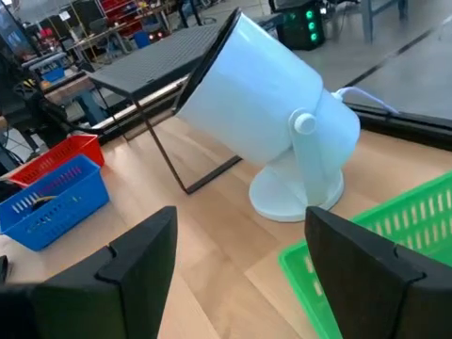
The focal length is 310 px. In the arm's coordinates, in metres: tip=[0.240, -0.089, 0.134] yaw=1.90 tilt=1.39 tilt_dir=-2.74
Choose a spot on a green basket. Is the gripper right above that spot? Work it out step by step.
Green basket: at (426, 234)
Spot straight below the gripper: below the picture
Gap right in the picture ≈ 0.103 m
Gap up in the picture ≈ 0.083 m
Picture right, in the arm's axes = (cos(yaw), sin(yaw)) = (cos(1.90), sin(1.90)) = (-0.323, 0.946)
Picture up, in the arm's axes = (-sin(yaw), cos(yaw)) = (-0.946, -0.323)
Move = gap right * picture right + gap up * picture up = 0.103 * (-0.323, 0.946) + 0.083 * (-0.946, -0.323) = (-0.112, 0.071) m
Target = tip + move = (0.240, -0.089) + (-0.112, 0.071) = (0.128, -0.018) m
Distance to move = sqrt((-0.112)^2 + 0.071^2) = 0.133 m
Lined up (within 0.02 m)? 0.133 >= 0.02, so no
